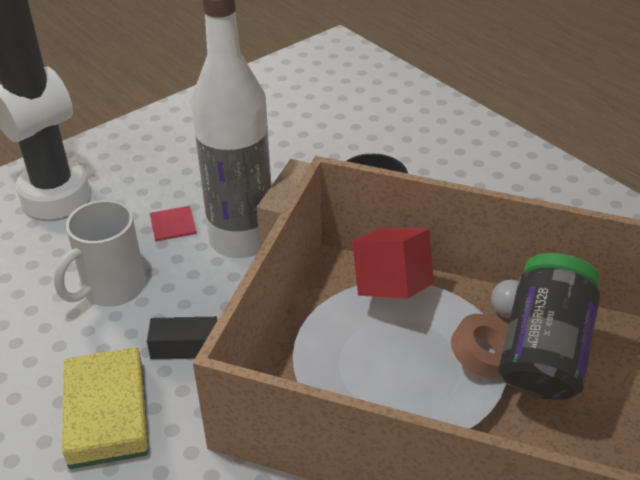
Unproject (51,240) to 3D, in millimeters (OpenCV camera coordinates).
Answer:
(-310, 1, 1013)

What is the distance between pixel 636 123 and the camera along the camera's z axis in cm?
282.6

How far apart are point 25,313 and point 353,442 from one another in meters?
0.409

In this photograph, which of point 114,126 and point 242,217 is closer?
point 242,217

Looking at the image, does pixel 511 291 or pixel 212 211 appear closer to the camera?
pixel 511 291

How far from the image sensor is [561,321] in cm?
76.5

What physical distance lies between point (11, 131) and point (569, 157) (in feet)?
2.213

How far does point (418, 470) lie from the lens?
708mm

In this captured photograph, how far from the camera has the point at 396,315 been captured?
2.972ft

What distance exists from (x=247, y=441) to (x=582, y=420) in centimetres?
31.0

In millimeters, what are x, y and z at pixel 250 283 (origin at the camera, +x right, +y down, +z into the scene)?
(-62, 39, 786)

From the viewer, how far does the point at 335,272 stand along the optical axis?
963 mm

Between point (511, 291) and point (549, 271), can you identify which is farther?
point (511, 291)

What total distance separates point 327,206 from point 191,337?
211 millimetres

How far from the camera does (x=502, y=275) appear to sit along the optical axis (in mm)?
936

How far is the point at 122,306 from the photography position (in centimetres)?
93.3

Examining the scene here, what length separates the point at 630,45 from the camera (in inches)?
125.76
